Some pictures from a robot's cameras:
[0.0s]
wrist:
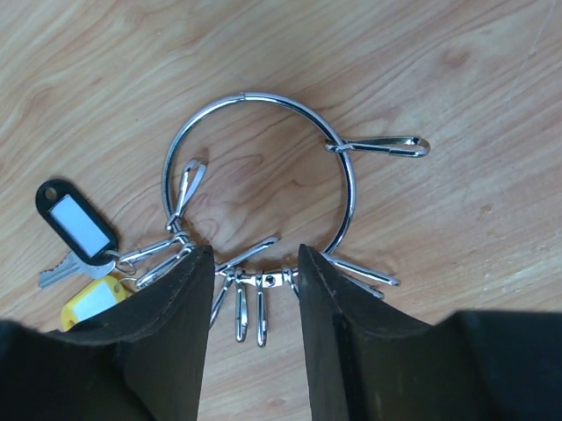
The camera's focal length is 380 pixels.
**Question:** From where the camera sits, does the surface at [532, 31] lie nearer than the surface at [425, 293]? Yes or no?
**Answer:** yes

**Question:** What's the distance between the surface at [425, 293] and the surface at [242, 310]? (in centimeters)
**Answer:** I get 8.4 cm.

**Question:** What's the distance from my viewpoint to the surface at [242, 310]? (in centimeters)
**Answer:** 18.3 cm.

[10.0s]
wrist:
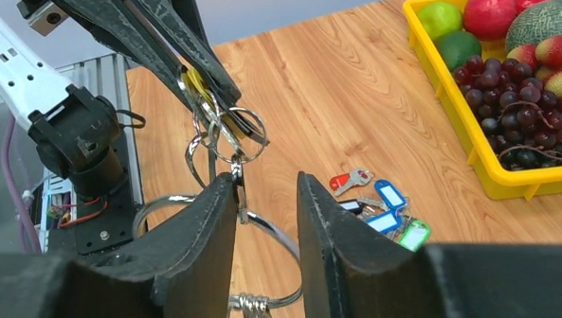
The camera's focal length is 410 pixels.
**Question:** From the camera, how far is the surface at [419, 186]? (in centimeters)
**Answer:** Maybe 50.4 cm.

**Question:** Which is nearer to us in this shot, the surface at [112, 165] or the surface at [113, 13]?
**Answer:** The surface at [113, 13], I think.

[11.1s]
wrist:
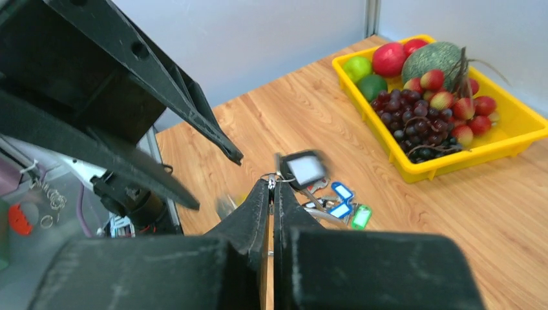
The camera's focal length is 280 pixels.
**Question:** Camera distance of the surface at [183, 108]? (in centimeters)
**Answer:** Close to 15.3 cm.

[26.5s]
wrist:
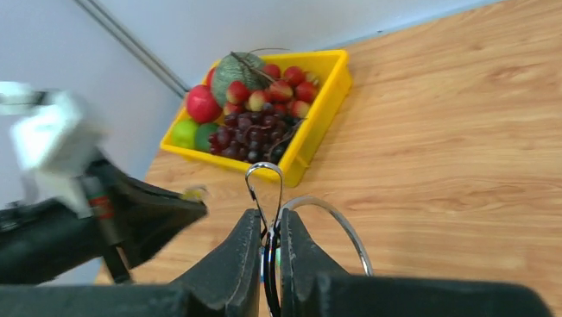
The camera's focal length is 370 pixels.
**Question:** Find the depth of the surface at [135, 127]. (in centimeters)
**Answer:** Estimated at 92.2 cm.

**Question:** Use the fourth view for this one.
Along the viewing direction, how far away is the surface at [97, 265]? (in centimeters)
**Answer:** Looks like 79.7 cm.

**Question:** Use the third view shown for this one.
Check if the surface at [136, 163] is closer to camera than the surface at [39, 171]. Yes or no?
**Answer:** yes

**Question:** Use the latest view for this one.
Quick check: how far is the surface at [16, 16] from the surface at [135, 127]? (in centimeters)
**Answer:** About 32.8 cm.

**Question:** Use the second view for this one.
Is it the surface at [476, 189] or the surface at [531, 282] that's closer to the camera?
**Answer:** Going with the surface at [531, 282].

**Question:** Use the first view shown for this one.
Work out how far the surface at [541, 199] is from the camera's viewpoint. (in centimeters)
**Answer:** Its depth is about 15.3 cm.

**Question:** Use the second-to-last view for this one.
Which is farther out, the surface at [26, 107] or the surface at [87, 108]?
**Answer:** The farther one is the surface at [87, 108].

